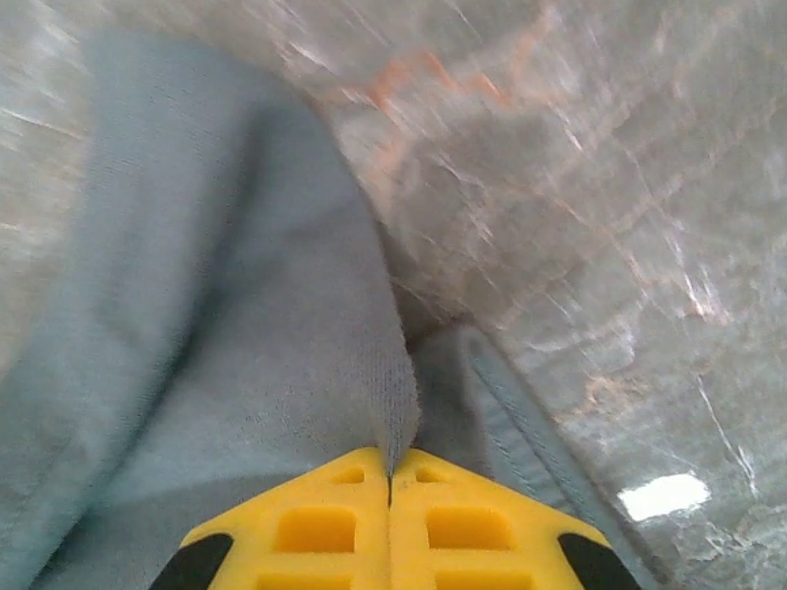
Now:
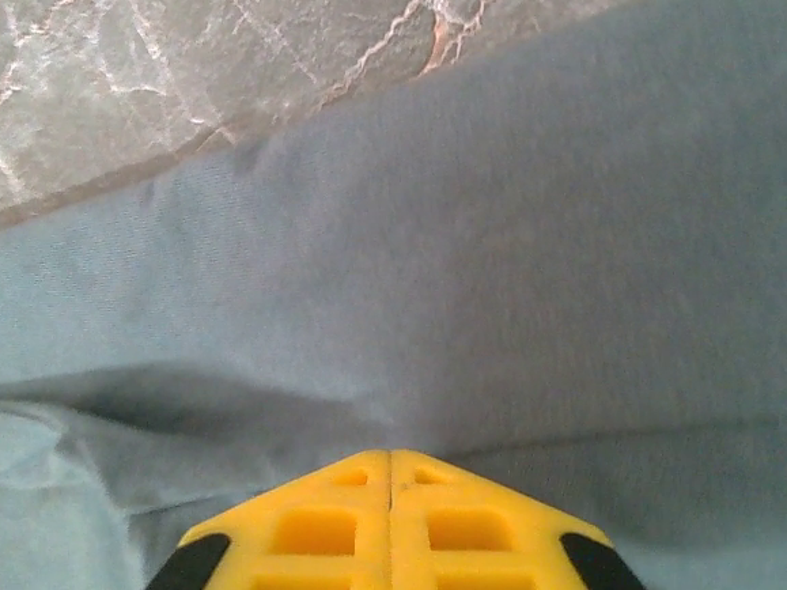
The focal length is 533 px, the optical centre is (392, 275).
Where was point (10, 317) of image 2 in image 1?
out of view
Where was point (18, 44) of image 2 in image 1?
out of view
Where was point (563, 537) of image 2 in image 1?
on the gripper
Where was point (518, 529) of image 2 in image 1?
on the gripper
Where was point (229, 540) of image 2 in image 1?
on the gripper
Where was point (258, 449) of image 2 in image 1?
out of view
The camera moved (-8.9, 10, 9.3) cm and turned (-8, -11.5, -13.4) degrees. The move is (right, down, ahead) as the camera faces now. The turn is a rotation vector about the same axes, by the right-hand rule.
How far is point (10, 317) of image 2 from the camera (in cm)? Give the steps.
Match in image 1: out of view, so can't triangulate
Depth: about 15.9 cm
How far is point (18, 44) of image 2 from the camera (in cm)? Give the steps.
Match in image 1: out of view, so can't triangulate
Depth: about 13.7 cm
